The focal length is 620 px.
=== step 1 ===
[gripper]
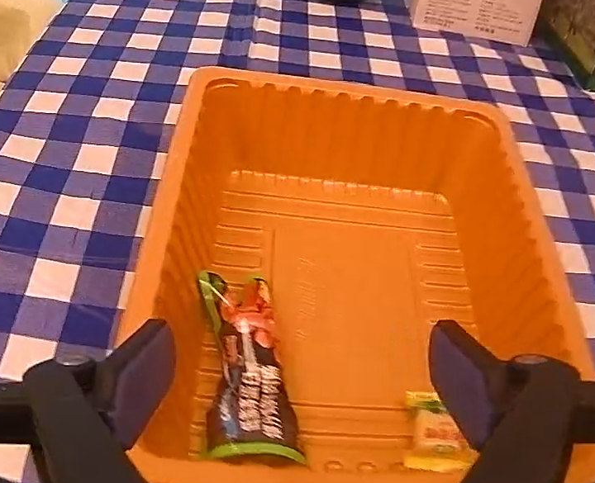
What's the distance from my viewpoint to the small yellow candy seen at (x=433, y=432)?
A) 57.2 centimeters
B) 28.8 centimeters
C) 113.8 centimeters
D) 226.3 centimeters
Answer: B) 28.8 centimeters
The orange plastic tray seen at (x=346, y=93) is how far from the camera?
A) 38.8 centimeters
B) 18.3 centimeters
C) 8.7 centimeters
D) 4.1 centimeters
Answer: A) 38.8 centimeters
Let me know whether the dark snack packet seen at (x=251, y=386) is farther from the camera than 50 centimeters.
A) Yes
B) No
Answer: B) No
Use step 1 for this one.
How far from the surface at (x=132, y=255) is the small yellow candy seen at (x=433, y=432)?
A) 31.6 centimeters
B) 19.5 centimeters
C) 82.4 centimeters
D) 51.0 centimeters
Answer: B) 19.5 centimeters
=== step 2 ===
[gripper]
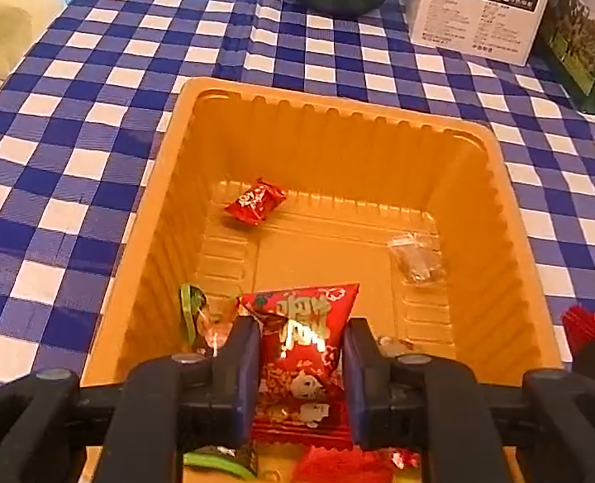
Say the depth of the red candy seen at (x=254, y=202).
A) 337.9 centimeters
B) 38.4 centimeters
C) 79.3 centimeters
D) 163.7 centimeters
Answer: B) 38.4 centimeters
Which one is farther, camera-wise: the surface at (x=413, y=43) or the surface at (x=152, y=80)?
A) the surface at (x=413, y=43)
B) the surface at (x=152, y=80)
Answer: A) the surface at (x=413, y=43)
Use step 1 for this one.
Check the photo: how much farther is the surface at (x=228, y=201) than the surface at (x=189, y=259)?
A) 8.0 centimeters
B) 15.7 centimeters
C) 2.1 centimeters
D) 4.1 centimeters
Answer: A) 8.0 centimeters
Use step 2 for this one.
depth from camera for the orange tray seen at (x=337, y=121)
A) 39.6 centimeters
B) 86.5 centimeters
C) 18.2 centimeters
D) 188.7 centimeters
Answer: A) 39.6 centimeters
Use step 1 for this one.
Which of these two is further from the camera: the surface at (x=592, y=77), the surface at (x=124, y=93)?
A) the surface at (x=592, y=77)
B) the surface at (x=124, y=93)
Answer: A) the surface at (x=592, y=77)
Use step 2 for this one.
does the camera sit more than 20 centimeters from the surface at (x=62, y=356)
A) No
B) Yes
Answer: B) Yes
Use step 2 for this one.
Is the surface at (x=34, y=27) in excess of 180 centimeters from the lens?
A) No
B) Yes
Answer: A) No
